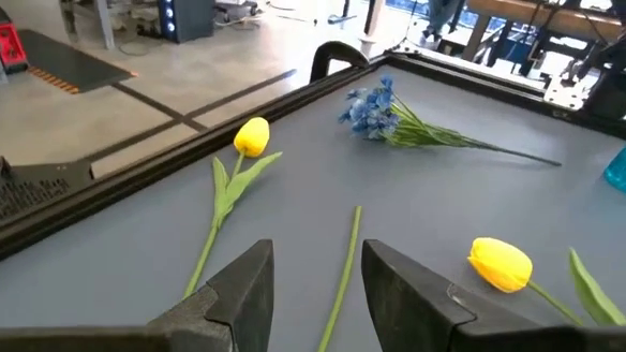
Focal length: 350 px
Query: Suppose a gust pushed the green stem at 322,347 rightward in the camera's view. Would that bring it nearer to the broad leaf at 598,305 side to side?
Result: yes
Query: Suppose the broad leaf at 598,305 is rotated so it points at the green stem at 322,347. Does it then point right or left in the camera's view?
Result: left
